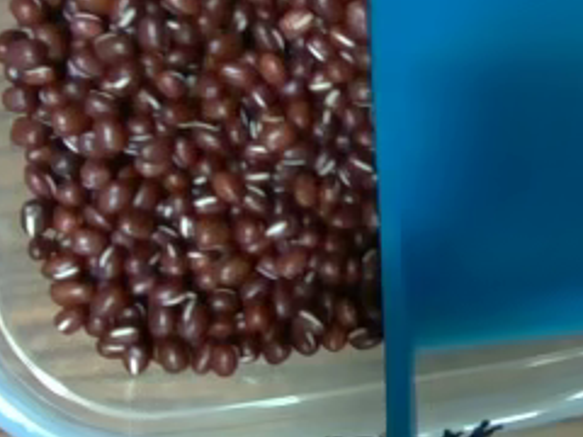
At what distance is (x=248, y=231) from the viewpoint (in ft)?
0.592

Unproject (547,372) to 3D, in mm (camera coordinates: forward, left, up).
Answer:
(213, -72, -43)

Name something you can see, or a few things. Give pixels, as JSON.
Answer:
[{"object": "clear tub", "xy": [149, 416]}, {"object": "blue scoop", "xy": [550, 78]}]

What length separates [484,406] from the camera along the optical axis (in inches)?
8.53

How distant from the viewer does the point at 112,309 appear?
19.0 centimetres

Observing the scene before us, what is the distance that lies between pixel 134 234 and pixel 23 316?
0.216 feet

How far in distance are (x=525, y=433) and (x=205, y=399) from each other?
91mm

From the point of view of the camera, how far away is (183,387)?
0.230 metres

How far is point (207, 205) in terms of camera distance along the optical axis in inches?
7.15

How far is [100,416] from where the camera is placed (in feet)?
0.772

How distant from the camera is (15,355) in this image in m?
0.236

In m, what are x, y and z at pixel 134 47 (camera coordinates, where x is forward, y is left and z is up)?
(0.180, 0.033, 0.038)

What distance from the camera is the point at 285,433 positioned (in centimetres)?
22.9

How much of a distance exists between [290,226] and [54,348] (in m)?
0.091

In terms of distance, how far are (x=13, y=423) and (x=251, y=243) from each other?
0.320ft
